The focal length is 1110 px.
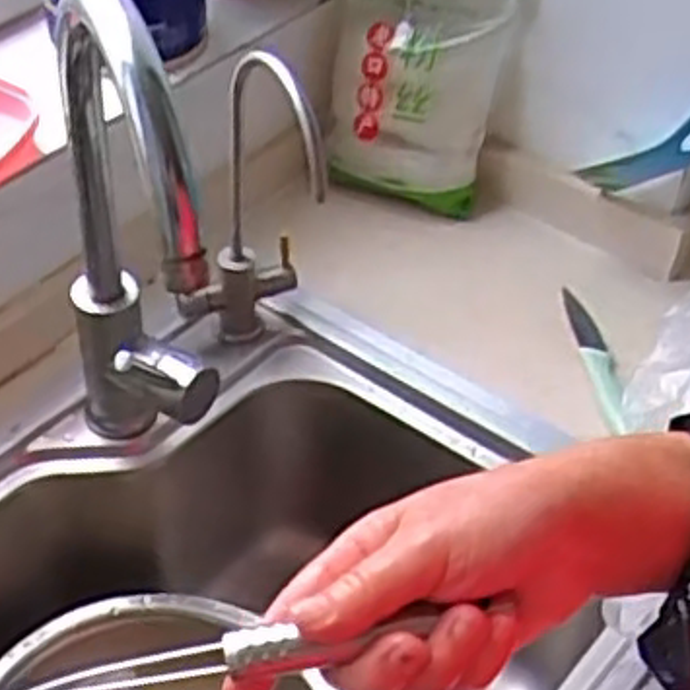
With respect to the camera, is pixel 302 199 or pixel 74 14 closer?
pixel 74 14

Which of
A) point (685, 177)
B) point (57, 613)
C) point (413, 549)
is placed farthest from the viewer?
point (685, 177)

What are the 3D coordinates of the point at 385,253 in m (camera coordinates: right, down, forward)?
(0.032, -0.072, 0.945)

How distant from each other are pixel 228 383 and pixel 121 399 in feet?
0.311

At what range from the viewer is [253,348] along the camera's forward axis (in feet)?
2.828

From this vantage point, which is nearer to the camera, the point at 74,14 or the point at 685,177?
the point at 74,14

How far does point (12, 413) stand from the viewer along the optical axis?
81.8cm

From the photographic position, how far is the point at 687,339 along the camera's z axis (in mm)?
760

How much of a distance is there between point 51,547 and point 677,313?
47.0 centimetres

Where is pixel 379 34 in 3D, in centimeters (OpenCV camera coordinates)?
(2.5, -24.3, 93.6)

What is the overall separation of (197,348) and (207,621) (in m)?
0.207

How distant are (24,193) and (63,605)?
11.64 inches

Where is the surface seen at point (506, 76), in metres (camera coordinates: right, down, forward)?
(0.126, -0.210, 0.946)

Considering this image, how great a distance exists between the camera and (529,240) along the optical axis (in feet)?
3.169

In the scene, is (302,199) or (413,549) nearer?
(413,549)

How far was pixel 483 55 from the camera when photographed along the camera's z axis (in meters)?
0.928

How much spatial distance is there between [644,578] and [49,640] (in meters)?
0.507

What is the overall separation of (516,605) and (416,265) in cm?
56.2

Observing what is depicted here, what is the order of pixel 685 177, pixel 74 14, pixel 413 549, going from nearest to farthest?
pixel 413 549, pixel 74 14, pixel 685 177

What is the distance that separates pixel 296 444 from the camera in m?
0.881

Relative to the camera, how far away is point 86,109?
63.1 cm

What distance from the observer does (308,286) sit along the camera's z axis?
896 millimetres

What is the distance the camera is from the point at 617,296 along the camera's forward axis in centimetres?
91.0
